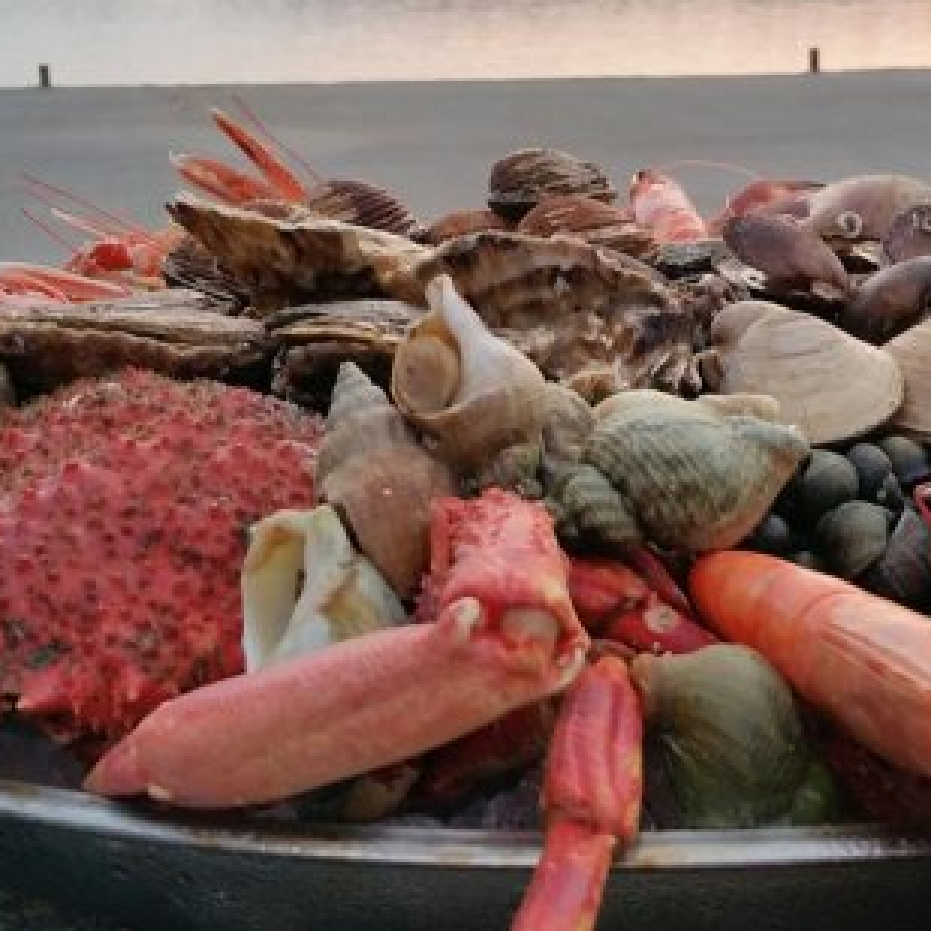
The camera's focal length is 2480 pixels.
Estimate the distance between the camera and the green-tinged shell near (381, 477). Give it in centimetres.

66.0 centimetres

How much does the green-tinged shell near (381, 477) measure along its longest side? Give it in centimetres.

6.4 centimetres

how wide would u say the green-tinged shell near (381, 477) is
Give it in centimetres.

3.3 centimetres

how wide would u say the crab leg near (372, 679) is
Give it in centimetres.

3.0 centimetres

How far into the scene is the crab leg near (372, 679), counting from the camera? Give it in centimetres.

58.6 centimetres

